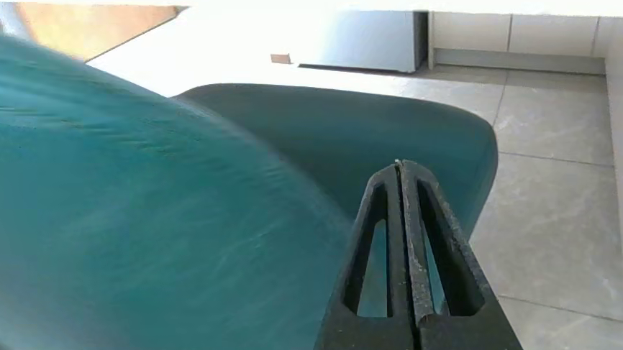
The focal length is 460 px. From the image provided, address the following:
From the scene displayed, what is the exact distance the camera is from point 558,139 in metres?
1.515

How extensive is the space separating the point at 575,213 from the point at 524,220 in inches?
5.80

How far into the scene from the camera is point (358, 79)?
206.2 cm

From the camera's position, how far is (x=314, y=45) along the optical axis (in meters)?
2.215

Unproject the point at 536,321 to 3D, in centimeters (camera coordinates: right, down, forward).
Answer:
(49.6, 32.4, 95.6)

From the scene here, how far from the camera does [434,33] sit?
2044mm

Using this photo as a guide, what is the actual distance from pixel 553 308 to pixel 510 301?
0.095 metres

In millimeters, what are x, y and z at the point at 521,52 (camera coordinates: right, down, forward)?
(896, -527, 1899)

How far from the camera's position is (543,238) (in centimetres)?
115.4

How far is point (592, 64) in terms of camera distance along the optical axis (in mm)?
1789

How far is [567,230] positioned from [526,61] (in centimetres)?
101.1

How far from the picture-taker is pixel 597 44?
173.7cm

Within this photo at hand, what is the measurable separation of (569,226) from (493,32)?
1058 millimetres

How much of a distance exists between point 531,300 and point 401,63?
1.313m

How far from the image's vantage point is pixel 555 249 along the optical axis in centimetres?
111.5

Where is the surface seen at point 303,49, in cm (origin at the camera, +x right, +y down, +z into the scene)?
(-2.8, -60.1, 225.1)

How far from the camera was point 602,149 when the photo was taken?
1.427 meters

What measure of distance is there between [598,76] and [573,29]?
25.2 cm
